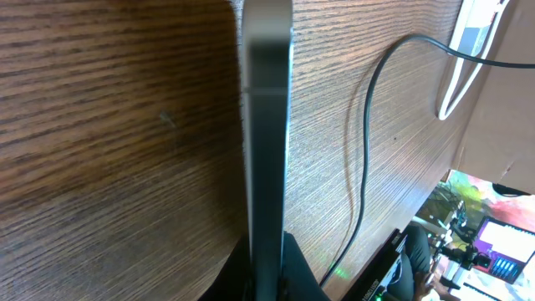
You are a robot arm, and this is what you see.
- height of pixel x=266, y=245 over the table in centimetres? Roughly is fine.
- approximately 5 centimeters
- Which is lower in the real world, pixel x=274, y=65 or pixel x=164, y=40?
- pixel x=164, y=40
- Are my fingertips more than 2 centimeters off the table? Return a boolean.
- true
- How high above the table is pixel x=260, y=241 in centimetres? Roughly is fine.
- approximately 5 centimeters
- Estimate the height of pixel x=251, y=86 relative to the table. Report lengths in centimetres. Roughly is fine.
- approximately 5 centimeters
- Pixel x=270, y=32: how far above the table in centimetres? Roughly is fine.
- approximately 5 centimeters
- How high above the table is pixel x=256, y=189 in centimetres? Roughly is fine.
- approximately 5 centimeters
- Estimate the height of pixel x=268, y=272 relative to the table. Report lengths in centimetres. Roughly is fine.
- approximately 6 centimeters
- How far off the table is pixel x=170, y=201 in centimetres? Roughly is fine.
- approximately 0 centimeters
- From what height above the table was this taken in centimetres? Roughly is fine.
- approximately 9 centimeters
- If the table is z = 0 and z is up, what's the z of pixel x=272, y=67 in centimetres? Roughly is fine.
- approximately 5 centimeters
